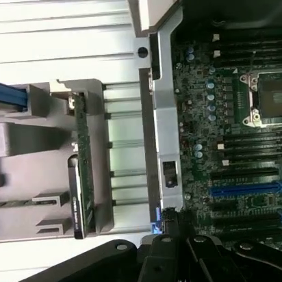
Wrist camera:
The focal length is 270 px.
Depth-wise, of the spot at (39, 177) and the gpu near (80, 171), the nearer is the gpu near (80, 171).
Depth-wise, of the spot at (86, 140) and the spot at (24, 184), the nearer is the spot at (86, 140).
The distance from the camera to the spot at (235, 111) is 34 cm.
The spot at (83, 8) has a depth from the camera of 36 cm.
The spot at (281, 113) has a depth from the camera of 34 cm.
The distance from the spot at (281, 113) to the gpu near (80, 171) is 26 cm.
The distance between the lens and the spot at (117, 24) is 36 cm.
The direct distance between the spot at (235, 111) and the spot at (86, 140) works out to 19 cm.
